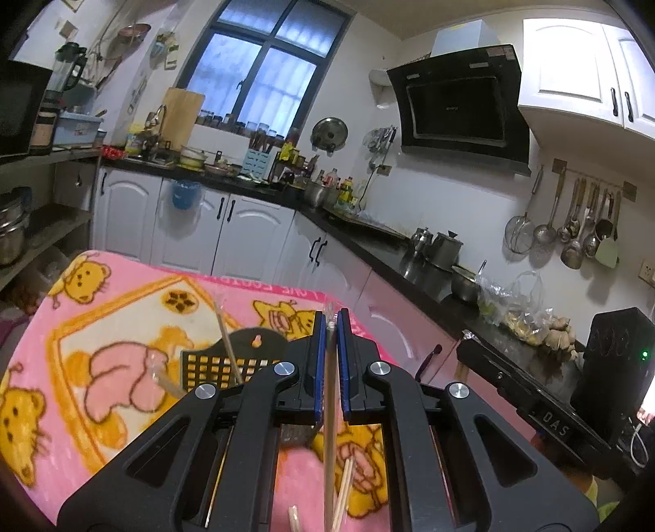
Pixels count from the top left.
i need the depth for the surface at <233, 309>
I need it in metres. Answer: ~0.545 metres.
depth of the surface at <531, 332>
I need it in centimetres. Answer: ~46.5 centimetres.
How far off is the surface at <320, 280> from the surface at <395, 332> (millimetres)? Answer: ~503 millimetres.
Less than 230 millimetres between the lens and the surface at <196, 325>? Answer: Nope.
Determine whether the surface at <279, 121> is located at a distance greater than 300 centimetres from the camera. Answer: Nope.
